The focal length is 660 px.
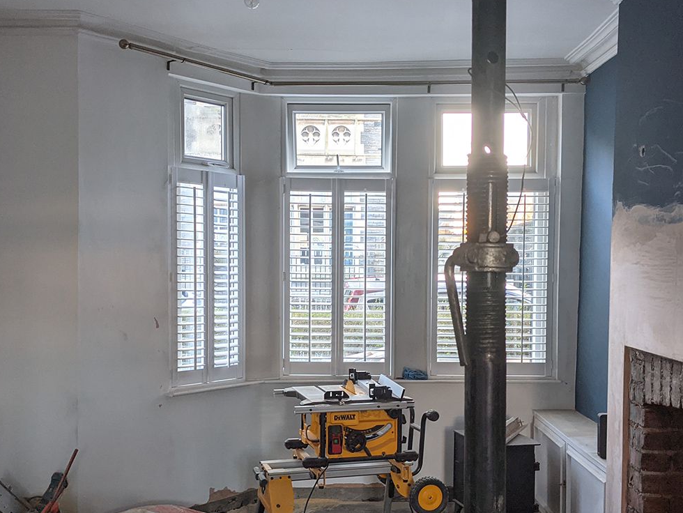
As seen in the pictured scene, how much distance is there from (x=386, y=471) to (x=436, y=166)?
7.53ft

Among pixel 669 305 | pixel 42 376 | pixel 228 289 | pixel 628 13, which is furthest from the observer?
pixel 228 289

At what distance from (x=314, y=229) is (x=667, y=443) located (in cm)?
272

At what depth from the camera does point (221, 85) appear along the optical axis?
4.57 meters

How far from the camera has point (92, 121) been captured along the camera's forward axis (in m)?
3.95

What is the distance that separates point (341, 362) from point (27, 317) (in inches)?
81.3

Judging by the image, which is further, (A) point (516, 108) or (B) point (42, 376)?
(A) point (516, 108)

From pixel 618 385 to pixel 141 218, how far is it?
2.89m

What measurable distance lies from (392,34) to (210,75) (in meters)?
1.26

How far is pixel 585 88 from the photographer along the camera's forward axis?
4.56 metres

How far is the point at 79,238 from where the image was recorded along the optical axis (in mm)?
3879

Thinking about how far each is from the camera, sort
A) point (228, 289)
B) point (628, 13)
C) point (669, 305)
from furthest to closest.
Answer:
point (228, 289), point (628, 13), point (669, 305)

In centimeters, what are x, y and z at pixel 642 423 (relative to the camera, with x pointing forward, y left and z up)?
(281, -131, -73)

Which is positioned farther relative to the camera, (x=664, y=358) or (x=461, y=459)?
(x=461, y=459)

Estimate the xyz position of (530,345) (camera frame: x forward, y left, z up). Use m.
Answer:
(4.65, -1.34, -0.63)

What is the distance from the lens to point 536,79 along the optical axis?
4.60 metres

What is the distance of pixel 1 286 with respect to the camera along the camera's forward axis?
3.85 meters

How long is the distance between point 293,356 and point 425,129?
1.87 meters

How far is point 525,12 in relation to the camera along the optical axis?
146 inches

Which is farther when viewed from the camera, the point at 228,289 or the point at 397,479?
the point at 228,289

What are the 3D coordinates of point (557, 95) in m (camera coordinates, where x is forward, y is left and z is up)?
(4.64, -1.51, 1.12)

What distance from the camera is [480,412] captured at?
1.41 m

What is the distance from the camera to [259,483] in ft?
10.8
